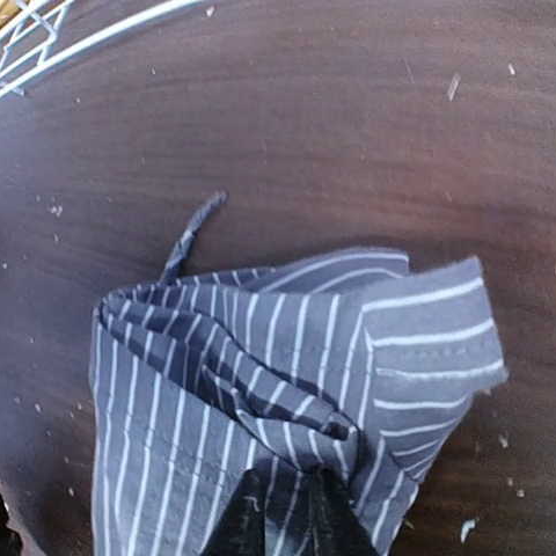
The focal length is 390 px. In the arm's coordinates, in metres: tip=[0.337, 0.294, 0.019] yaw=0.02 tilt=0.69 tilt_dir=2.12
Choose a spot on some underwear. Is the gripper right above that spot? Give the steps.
Underwear: pixel (287, 383)
Spot straight below the gripper: (287, 486)
Offset right in the picture ≈ 0.000 m
Offset up in the picture ≈ 0.027 m
Picture right, in the arm's axes = (cos(yaw), sin(yaw)) = (cos(0.02), sin(0.02)) = (1.000, 0.020)
Picture up, in the arm's axes = (-sin(yaw), cos(yaw)) = (-0.020, 1.000)
Move = offset right × picture right + offset up × picture up = 0.000 × (1.000, 0.020) + 0.027 × (-0.020, 1.000) = (-0.001, 0.027) m
Target = tip + move = (0.337, 0.294) + (-0.001, 0.027) = (0.336, 0.321) m
Distance to move = √((-0.001)² + 0.027²) = 0.027 m
Lined up (within 0.02 m)? 0.027 ≥ 0.02, so no
